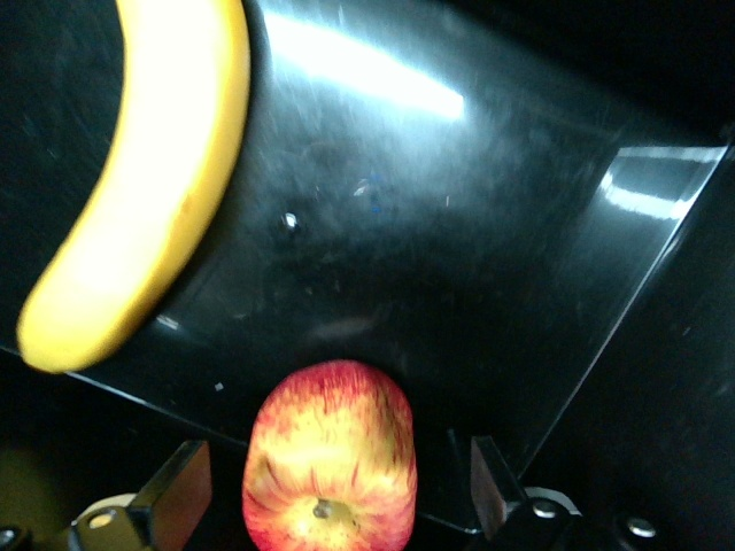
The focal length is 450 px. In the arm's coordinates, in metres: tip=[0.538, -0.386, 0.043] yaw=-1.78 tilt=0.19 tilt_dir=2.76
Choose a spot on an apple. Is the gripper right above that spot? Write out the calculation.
Apple: pixel (330, 465)
Where the gripper would land: (343, 448)
Gap right in the picture ~ -0.002 m
Gap up in the picture ~ 0.009 m, after correcting for the viewing angle (in raw pixels, the point is below the landing spot)
Picture right, in the arm's axes = (cos(yaw), sin(yaw)) = (cos(-1.78), sin(-1.78)) = (-0.208, -0.978)
Picture up, in the arm's axes = (-sin(yaw), cos(yaw)) = (0.978, -0.208)
Move = gap right * picture right + gap up * picture up = -0.002 * (-0.208, -0.978) + 0.009 * (0.978, -0.208) = (0.009, 0.000) m
Target = tip + move = (0.538, -0.386) + (0.009, 0.000) = (0.547, -0.386) m
Distance to move = sqrt(0.009**2 + 0.000**2) = 0.009 m
Lined up (within 0.02 m)? 0.009 < 0.02, so yes
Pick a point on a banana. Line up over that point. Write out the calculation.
Banana: pixel (152, 206)
Where the gripper would land: (343, 448)
Gap right in the picture ~ -0.062 m
Gap up in the picture ~ 0.090 m
Picture right, in the arm's axes = (cos(yaw), sin(yaw)) = (cos(-1.78), sin(-1.78)) = (-0.208, -0.978)
Picture up, in the arm's axes = (-sin(yaw), cos(yaw)) = (0.978, -0.208)
Move = gap right * picture right + gap up * picture up = -0.062 * (-0.208, -0.978) + 0.090 * (0.978, -0.208) = (0.101, 0.042) m
Target = tip + move = (0.538, -0.386) + (0.101, 0.042) = (0.639, -0.344) m
Distance to move = sqrt(0.101**2 + 0.042**2) = 0.109 m
Lined up to begin with (within 0.02 m)? 0.109 >= 0.02, so no
